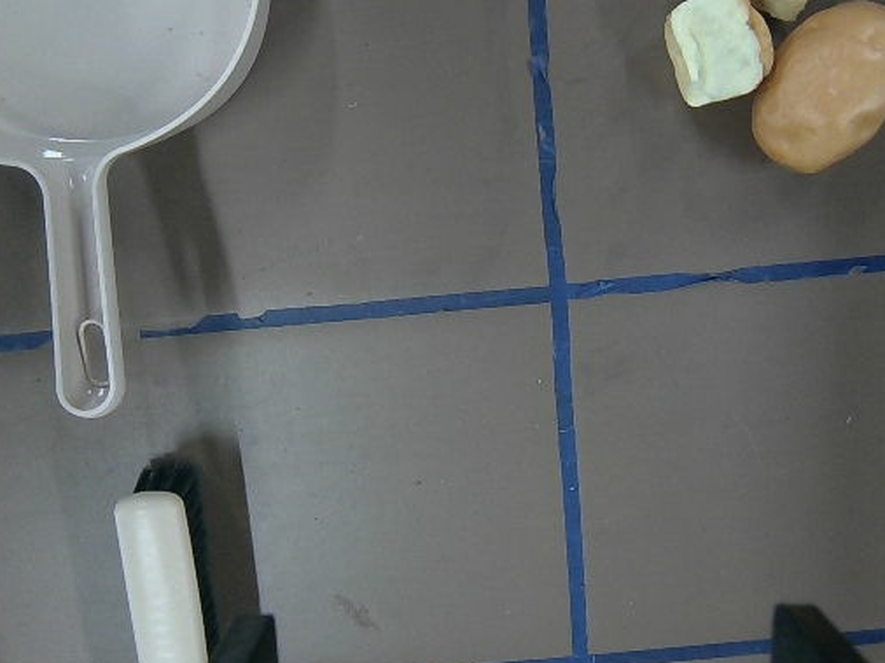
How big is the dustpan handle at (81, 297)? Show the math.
Physical span ≈ 13.3 cm
Edges: (71, 161), (91, 417)
Span in pixels = √((91 − 71)² + (417 − 161)²) = 257 px
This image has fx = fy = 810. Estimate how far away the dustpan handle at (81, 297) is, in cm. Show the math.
Distance from the camera = focal length × physical span ÷ span in pixels = 810 × 13.3 ÷ 257 = 41.9 cm
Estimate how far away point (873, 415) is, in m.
0.495
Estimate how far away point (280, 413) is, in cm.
49.4
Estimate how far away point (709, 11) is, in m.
0.422
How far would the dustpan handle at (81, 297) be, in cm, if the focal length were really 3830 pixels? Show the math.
Distance from the camera = focal length × physical span ÷ span in pixels = 3830 × 13.3 ÷ 257 = 198.2 cm
